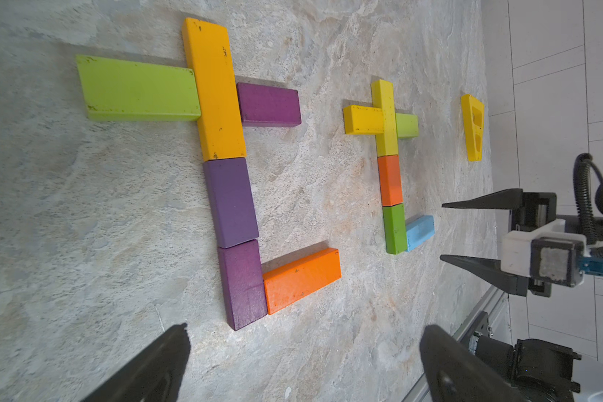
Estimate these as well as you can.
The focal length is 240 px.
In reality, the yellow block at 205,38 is 3cm wide.
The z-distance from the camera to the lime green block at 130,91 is 14cm.
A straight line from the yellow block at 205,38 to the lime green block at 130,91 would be 6cm long.
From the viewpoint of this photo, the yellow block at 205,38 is 17cm away.
